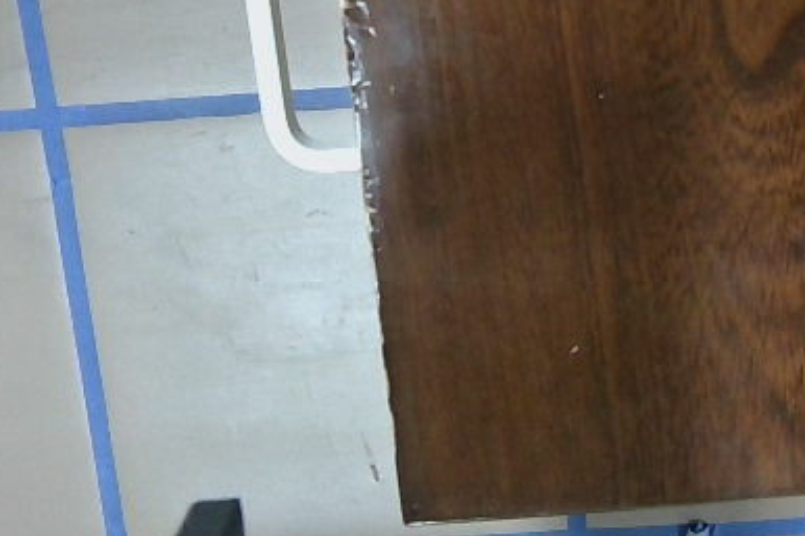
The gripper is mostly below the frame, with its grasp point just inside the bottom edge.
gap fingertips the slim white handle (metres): 0.172
